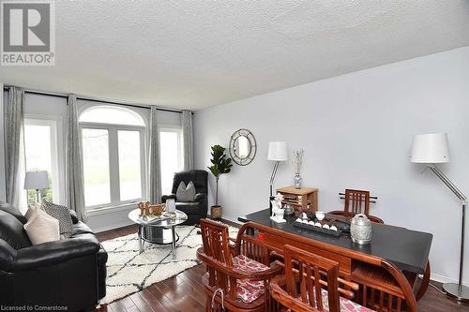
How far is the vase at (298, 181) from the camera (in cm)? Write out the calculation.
Edge pixels: (297, 172), (297, 188)
Actual size ≈ 25.1 cm
Size in pixels = 188 - 172 = 16 px
Focal length ≈ 230 px
Distance from the camera = focal length * actual size / size in pixels = 230 * 25.1 / 16 = 360.8 cm
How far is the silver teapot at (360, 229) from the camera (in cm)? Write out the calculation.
Edge pixels: (361, 213), (360, 244)
Actual size ≈ 23.1 cm
Size in pixels = sqrt((361 - 360)^2 + (244 - 213)^2) = 31 px
Distance from the camera = focal length * actual size / size in pixels = 230 * 23.1 / 31 = 171.4 cm
